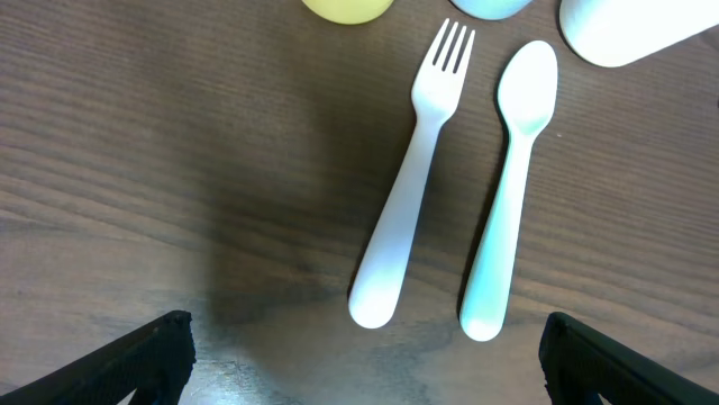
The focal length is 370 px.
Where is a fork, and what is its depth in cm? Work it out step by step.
Pixel: (440, 80)
Opposite edges: (364, 327), (457, 25)
Span in pixels = √((457 - 364)² + (327 - 25)²) = 316 px
Physical span ≈ 16.7 cm
Distance from the camera = focal length · physical span / span in pixels = 370 · 16.7 / 316 = 19.6 cm
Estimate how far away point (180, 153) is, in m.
0.17
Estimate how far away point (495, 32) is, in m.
0.21
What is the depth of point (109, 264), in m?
0.16
